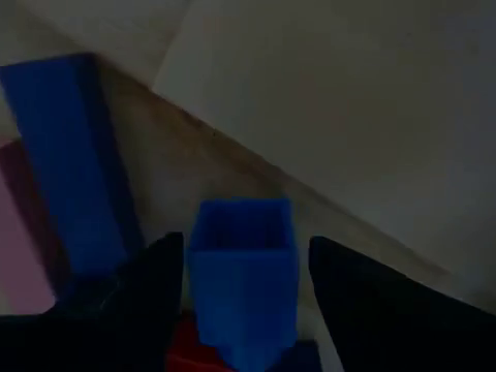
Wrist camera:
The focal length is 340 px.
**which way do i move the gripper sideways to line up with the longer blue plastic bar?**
left

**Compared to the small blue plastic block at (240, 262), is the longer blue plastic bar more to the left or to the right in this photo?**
left

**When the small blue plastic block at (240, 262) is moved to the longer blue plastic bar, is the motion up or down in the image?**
up

